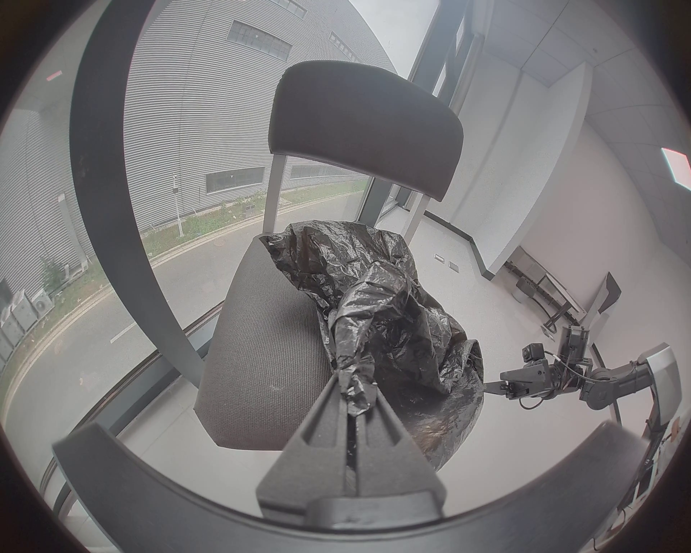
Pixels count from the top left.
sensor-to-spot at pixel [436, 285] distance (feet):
4.2
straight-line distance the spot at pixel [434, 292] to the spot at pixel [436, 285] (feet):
0.3
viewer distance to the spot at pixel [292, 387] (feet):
0.6
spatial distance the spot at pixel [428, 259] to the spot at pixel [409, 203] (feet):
4.1
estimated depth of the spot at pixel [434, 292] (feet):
4.0
